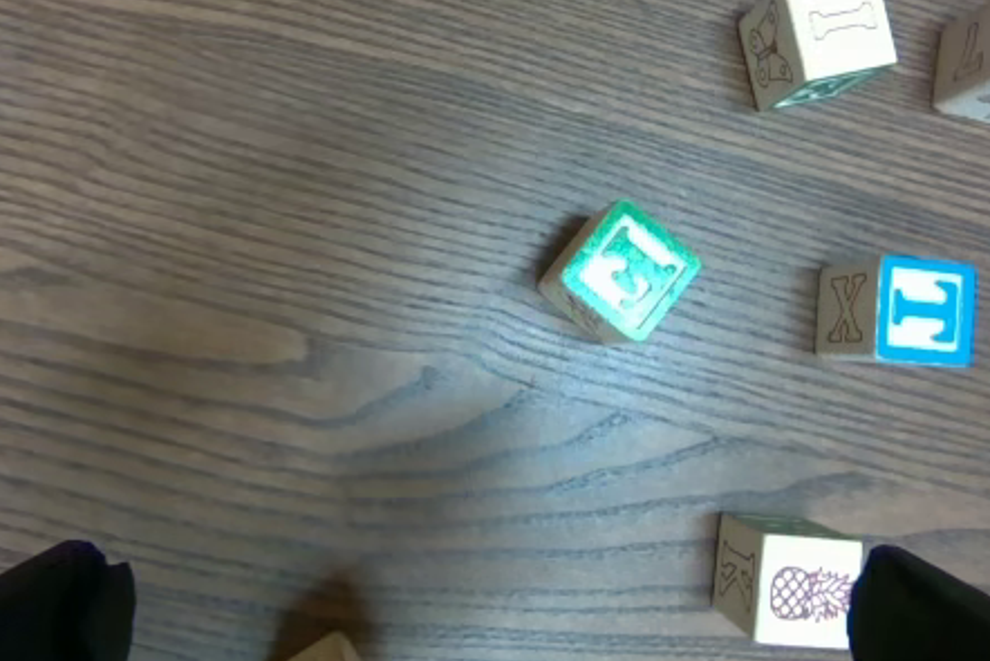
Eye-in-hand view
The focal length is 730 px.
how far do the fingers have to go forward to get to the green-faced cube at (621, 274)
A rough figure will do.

5 inches.

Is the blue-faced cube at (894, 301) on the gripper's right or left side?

Right.

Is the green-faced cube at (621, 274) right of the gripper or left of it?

Right.

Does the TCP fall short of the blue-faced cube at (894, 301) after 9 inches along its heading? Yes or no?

No.

